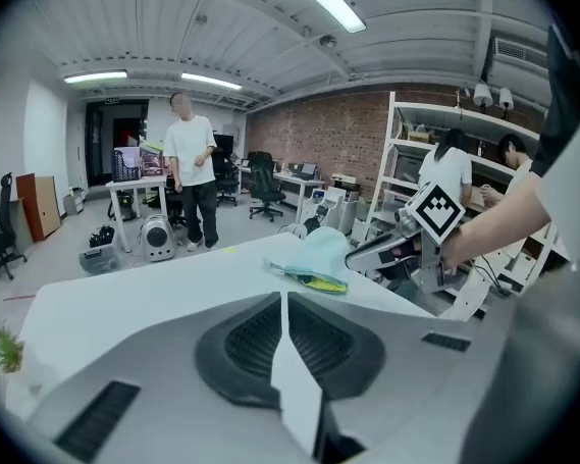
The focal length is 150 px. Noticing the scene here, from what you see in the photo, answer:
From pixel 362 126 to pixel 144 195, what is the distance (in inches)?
188.76

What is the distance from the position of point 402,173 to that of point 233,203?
119.28 inches

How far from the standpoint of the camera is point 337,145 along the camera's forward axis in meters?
2.397

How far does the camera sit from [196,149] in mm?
1139

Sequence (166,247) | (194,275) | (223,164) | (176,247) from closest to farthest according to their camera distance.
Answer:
(194,275), (166,247), (176,247), (223,164)

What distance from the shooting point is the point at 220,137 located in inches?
149.04

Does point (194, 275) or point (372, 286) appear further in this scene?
point (372, 286)

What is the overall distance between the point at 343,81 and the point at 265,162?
2042 mm

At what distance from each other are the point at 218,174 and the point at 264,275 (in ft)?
10.695

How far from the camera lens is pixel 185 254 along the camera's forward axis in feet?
4.594

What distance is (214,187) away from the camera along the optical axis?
138.8cm

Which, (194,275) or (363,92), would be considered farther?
(363,92)

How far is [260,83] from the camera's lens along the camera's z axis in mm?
2588

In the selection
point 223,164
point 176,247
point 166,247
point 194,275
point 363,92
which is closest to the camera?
point 194,275

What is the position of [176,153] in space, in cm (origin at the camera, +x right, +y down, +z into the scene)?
(-102.9, -70.4, 108.9)

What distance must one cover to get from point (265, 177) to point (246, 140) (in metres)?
2.907

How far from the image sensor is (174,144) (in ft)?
3.413

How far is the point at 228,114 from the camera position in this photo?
3681 millimetres

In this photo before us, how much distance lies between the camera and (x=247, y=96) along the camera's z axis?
3059mm

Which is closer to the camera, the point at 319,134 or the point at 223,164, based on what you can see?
the point at 319,134

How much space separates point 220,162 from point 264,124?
177.6 centimetres

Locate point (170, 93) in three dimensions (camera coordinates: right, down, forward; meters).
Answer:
(-2.903, -3.365, 2.267)

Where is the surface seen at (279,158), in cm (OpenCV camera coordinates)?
(-23.5, -177.2, 345.5)
